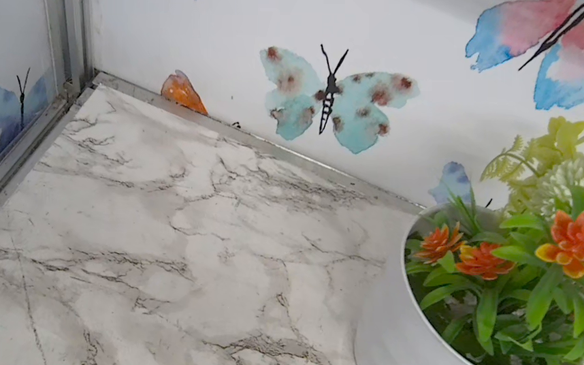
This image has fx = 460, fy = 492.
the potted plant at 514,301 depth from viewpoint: 26 centimeters.
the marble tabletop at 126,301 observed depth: 35 centimeters.
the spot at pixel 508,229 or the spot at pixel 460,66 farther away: The spot at pixel 460,66.
